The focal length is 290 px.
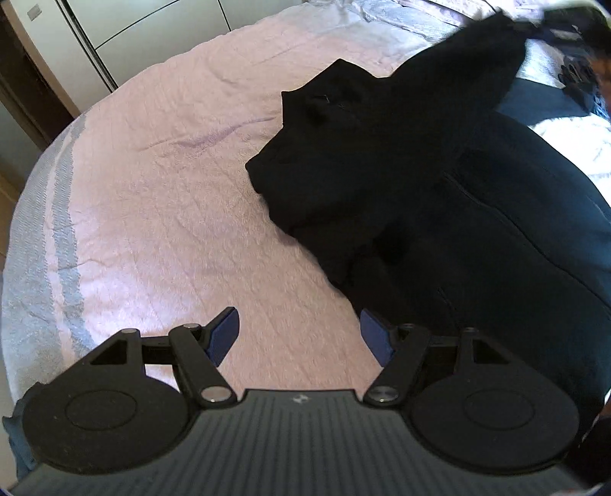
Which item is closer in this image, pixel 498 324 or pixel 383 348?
pixel 383 348

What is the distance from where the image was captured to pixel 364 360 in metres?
0.265

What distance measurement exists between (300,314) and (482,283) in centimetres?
20.3

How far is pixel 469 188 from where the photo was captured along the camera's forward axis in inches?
12.81

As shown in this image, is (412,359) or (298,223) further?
(298,223)

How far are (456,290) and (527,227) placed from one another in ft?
0.460

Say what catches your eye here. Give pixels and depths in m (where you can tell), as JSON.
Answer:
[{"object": "white wardrobe", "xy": [114, 34]}, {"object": "black garment", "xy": [438, 198], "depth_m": 0.325}, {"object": "bed", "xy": [160, 183], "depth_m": 0.472}]

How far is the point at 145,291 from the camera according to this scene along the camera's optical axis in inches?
14.69

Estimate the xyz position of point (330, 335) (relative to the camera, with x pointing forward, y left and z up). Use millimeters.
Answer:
(287, -28, -91)

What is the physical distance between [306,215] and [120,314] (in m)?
0.319

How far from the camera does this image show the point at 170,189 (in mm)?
458

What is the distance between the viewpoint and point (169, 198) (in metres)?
0.450

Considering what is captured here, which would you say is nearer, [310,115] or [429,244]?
[429,244]

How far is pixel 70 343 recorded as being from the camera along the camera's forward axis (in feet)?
1.180

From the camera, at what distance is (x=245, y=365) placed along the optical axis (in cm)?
28.9

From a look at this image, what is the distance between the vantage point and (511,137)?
1.154 ft

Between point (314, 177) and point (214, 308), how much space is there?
21.4 centimetres

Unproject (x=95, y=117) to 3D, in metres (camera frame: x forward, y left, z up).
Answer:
(0.684, 0.696, 0.437)
